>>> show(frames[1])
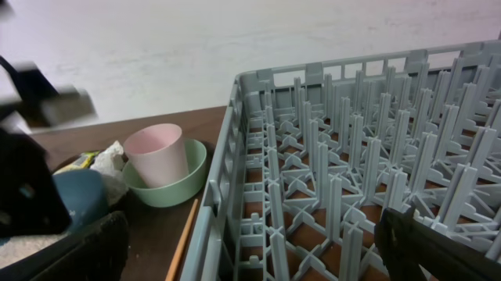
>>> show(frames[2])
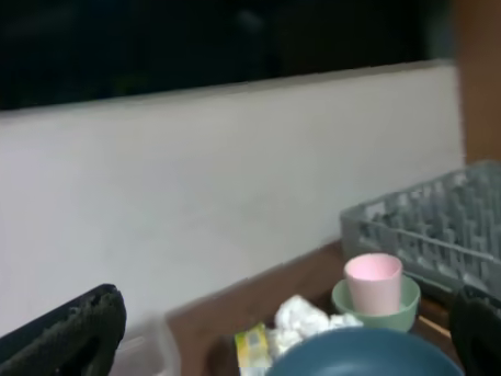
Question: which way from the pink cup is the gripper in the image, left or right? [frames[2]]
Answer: Left.

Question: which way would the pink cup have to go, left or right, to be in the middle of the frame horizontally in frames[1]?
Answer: Right.

